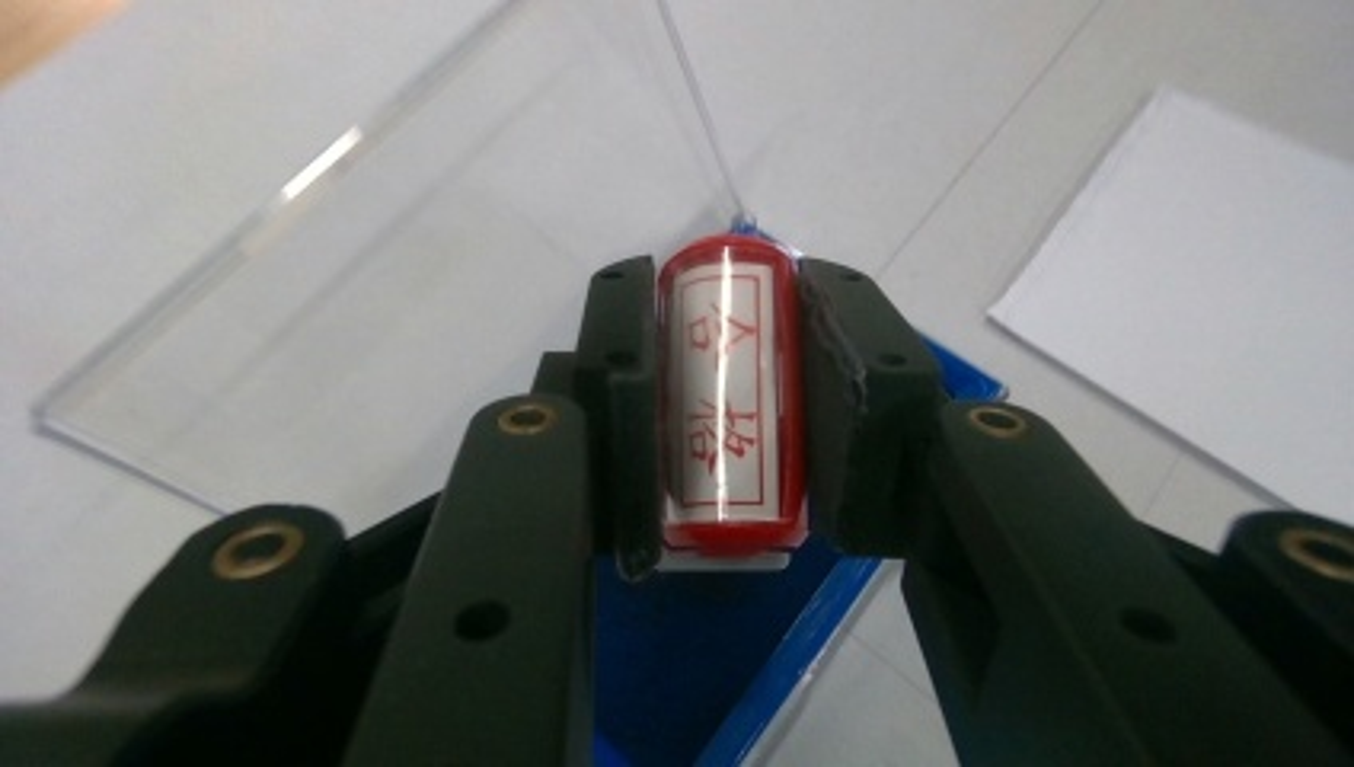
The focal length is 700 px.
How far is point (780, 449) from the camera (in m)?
0.102
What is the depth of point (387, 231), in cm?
22.1
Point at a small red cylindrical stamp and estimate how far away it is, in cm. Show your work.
Location: (729, 429)
Edge pixels: (727, 237), (735, 553)
Span in pixels = √((735 − 727)² + (553 − 237)²) = 316 px
Physical span ≈ 4.8 cm
Distance from the camera = focal length × physical span ÷ span in pixels = 700 × 4.8 ÷ 316 = 10.6 cm
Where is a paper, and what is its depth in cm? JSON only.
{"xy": [1176, 295], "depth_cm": 19.3}
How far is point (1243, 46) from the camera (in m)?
0.227
